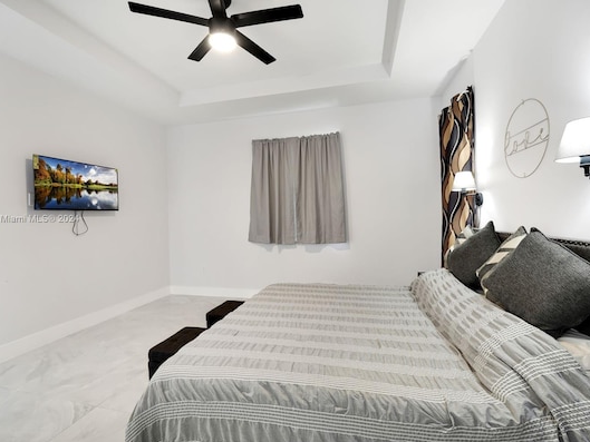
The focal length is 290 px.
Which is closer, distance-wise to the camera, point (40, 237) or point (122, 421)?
point (122, 421)

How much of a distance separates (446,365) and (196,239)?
4.07 metres

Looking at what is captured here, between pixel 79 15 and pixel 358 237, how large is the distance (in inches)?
143

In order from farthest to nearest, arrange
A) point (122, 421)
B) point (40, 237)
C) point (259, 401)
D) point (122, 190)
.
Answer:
1. point (122, 190)
2. point (40, 237)
3. point (122, 421)
4. point (259, 401)

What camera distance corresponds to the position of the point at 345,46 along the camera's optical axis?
2876 mm

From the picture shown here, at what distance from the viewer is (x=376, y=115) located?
3.92 m

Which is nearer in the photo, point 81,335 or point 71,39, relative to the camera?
point 71,39

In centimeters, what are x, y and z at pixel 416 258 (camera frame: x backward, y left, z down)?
(-387, -160, 50)

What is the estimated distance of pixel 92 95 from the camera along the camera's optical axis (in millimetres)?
3389

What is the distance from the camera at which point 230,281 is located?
4.45 meters

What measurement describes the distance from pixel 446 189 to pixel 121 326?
3.90 metres

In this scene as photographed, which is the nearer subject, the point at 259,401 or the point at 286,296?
the point at 259,401

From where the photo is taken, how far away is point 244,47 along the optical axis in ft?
7.57

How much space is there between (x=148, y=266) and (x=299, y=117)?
3055mm

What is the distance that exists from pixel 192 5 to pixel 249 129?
208 centimetres

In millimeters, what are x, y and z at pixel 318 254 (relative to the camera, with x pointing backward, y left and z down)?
(-4165, -333, 474)

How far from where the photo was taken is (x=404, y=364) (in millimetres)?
1149

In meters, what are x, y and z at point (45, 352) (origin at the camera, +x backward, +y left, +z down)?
(-2.61, 2.23, 1.17)

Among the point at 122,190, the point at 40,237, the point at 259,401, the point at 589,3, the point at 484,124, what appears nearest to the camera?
the point at 259,401

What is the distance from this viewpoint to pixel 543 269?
3.81 ft

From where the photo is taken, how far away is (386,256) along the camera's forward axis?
3957 mm

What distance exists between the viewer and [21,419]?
5.63ft

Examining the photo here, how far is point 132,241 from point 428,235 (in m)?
3.95
